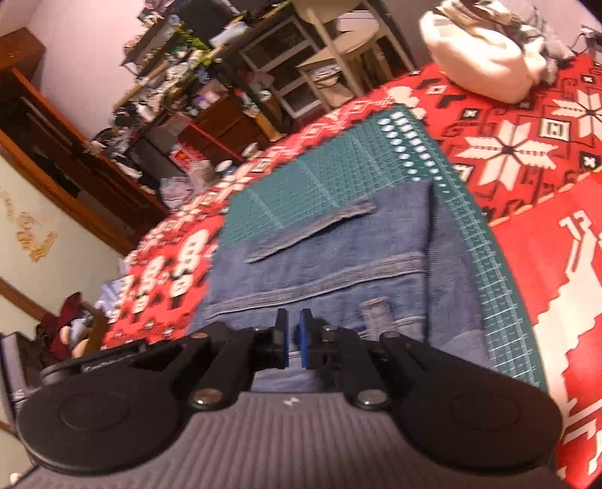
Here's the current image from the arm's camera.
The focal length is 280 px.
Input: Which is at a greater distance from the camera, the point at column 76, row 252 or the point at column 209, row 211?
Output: point at column 76, row 252
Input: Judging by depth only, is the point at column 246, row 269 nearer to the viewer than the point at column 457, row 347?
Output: No
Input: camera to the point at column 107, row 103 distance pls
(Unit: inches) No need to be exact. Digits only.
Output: 73
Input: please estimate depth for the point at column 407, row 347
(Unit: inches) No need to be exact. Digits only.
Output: 3
